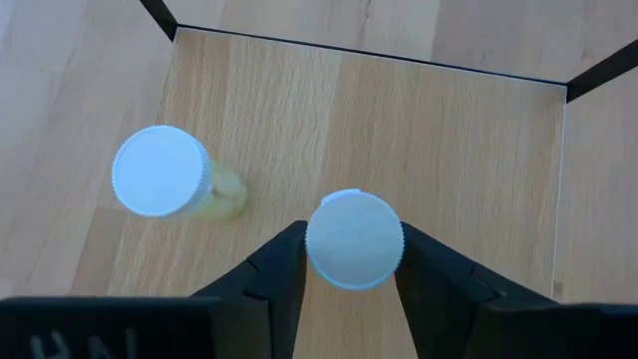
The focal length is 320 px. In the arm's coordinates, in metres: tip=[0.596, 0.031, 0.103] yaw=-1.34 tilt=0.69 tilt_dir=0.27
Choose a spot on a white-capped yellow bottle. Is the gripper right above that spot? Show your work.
White-capped yellow bottle: pixel (353, 239)
Going straight down, the gripper lands at: (351, 238)
Gap right in the picture ≈ -0.001 m
Gap up in the picture ≈ -0.005 m
Picture right, in the arm's axes = (cos(yaw), sin(yaw)) = (cos(-1.34), sin(-1.34)) = (0.229, -0.973)
Picture up, in the arm's axes = (-sin(yaw), cos(yaw)) = (0.973, 0.229)
Move = gap right * picture right + gap up * picture up = -0.001 * (0.229, -0.973) + (-0.005) * (0.973, 0.229) = (-0.005, 0.000) m
New position = tip + move = (0.596, 0.031) + (-0.005, 0.000) = (0.591, 0.031) m
Distance to move = sqrt((-0.005)^2 + 0.000^2) = 0.005 m
Lined up (within 0.02 m)? 0.005 < 0.02, so yes
